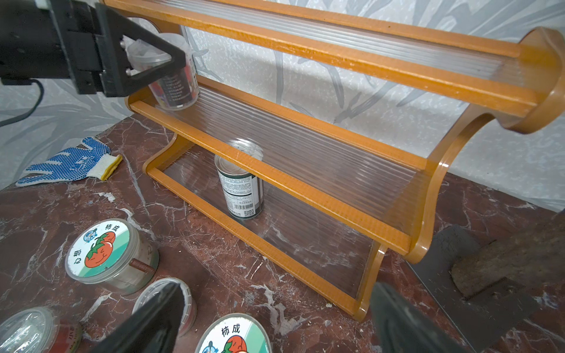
How far should I advance the hand so its fingertips are level with the jar at [112, 259]? [millimeters]

129 mm

